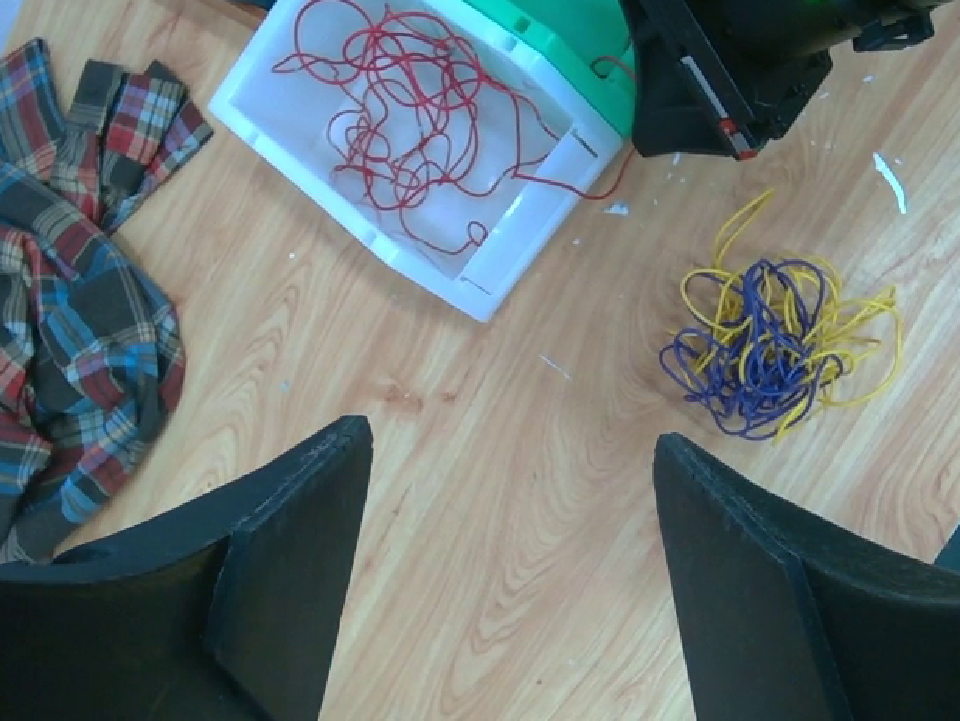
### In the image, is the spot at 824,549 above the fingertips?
No

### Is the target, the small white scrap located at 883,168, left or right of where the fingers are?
Right

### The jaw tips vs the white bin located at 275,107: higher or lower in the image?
Lower

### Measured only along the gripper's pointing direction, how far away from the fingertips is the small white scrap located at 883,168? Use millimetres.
Approximately 210 millimetres

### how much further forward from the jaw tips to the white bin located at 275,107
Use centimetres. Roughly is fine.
Approximately 26 centimetres

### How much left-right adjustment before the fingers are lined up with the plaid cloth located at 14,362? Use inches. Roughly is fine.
Left: 13 inches

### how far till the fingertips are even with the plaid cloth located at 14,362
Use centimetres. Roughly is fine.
Approximately 19 centimetres

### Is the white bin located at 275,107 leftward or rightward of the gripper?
Left

